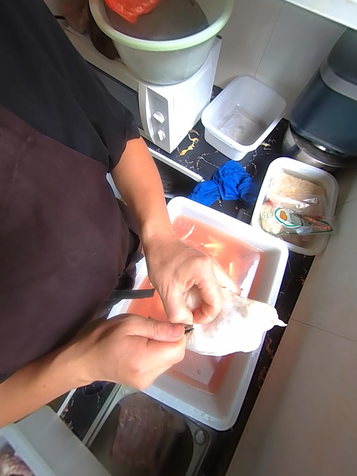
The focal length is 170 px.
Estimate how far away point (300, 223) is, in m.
0.544
